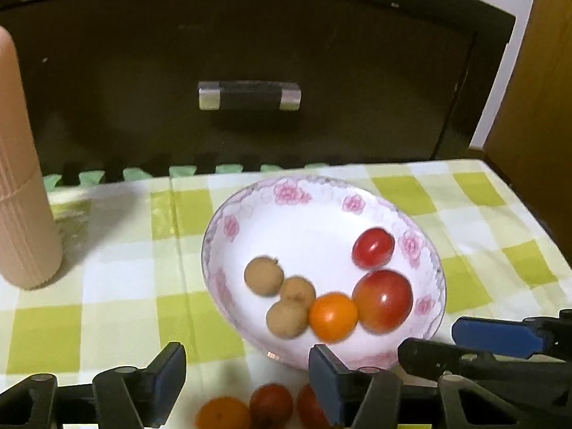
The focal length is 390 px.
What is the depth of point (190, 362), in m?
0.24
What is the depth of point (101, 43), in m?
0.26
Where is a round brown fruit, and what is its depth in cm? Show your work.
Location: (263, 272)
Edges: (246, 268), (282, 283)
Size in the image = √((282 - 246)² + (283 - 268)²) = 39 px
Physical size ≈ 2.6 cm
Distance = focal length · physical size / size in the image = 390 · 2.6 / 39 = 26.0 cm
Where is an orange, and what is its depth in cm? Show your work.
Location: (332, 316)
Edges: (315, 334), (351, 298)
Size in the image = √((351 - 315)² + (334 - 298)²) = 51 px
Physical size ≈ 3.2 cm
Distance = focal length · physical size / size in the image = 390 · 3.2 / 51 = 24.5 cm
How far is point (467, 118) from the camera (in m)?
0.36
